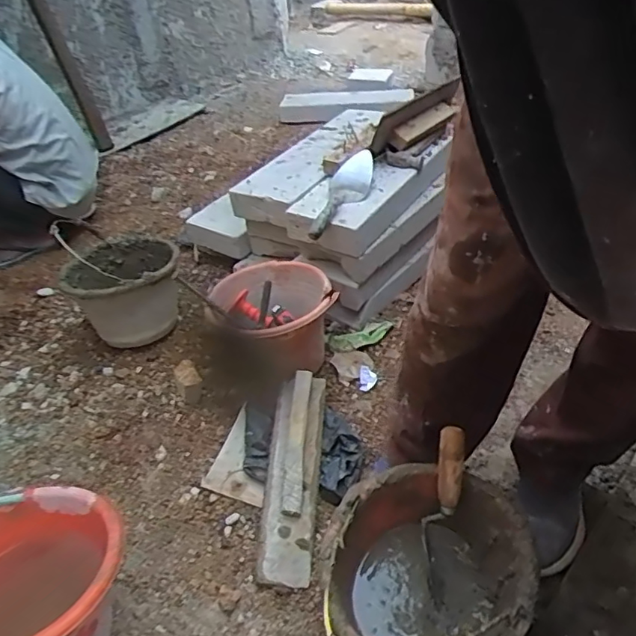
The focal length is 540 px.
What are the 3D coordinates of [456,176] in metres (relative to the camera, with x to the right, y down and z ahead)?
(0.146, -0.150, 0.576)

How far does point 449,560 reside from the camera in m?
0.847

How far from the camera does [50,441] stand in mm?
1181

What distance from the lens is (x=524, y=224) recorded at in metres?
0.237

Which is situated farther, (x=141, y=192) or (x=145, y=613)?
(x=141, y=192)

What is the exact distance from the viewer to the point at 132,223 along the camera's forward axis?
1886 millimetres

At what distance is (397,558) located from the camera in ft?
2.771

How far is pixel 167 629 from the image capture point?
0.871m

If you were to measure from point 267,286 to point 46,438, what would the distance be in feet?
1.925

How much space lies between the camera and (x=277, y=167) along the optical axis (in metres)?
1.458

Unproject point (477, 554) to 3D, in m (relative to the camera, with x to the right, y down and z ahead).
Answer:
(0.249, 0.371, 0.851)

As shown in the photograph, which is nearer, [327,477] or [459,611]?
[459,611]

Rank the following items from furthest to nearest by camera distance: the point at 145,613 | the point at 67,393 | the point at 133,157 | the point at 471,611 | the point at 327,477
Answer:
the point at 133,157, the point at 67,393, the point at 327,477, the point at 145,613, the point at 471,611

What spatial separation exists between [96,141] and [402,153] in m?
1.689

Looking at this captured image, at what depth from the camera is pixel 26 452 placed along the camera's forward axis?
3.846ft

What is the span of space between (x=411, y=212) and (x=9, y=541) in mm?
1066

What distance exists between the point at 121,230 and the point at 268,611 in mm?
1333

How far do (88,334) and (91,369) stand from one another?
0.149 meters

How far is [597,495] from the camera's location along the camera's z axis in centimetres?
93.4

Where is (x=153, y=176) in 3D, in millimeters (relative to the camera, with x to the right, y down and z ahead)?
(-667, -570, 2197)

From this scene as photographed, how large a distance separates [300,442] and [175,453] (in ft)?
0.963

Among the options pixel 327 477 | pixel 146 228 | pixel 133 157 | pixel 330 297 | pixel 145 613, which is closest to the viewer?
pixel 145 613
